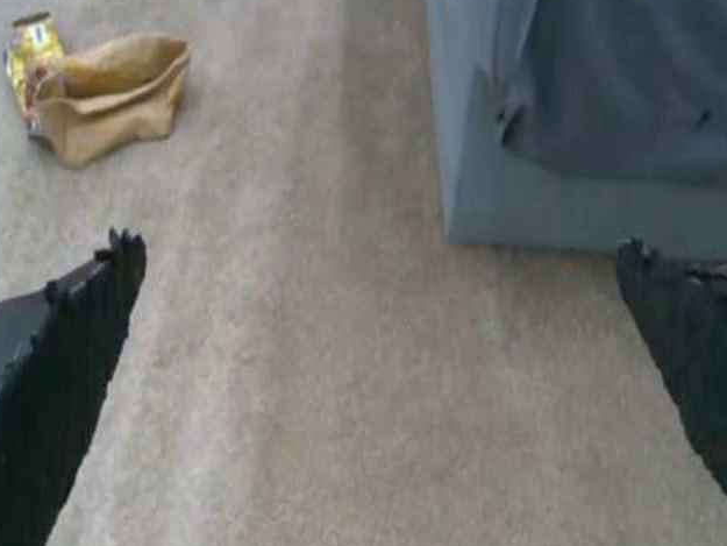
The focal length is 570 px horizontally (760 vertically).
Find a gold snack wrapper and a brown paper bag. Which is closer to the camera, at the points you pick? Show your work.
Gold snack wrapper: at (33, 54), depth ≈ 75.3 cm
Brown paper bag: at (114, 94), depth ≈ 68.1 cm
Comparison: 68.1 < 75.3
Closer to the camera: brown paper bag
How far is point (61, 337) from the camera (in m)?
0.086
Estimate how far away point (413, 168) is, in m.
0.665
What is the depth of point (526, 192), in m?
0.541
